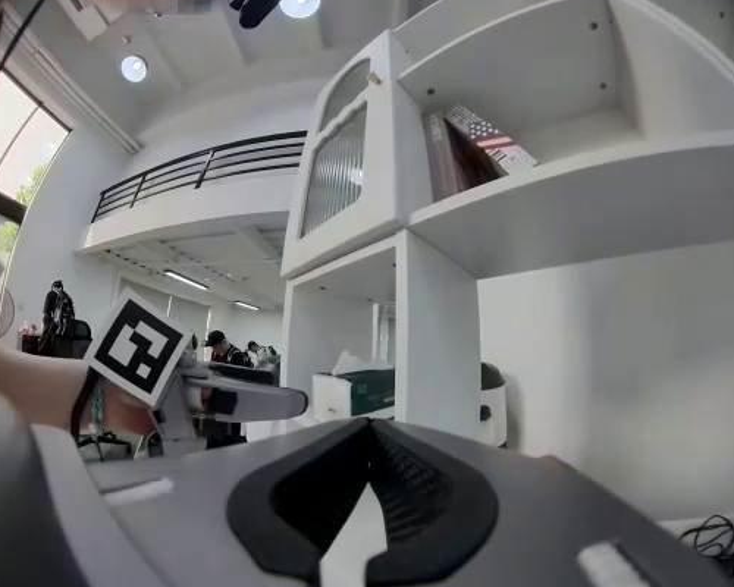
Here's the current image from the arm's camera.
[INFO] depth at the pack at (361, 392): 275 mm.
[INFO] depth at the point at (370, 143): 296 mm.
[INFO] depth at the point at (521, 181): 154 mm.
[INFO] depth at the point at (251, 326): 5849 mm.
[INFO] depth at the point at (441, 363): 245 mm.
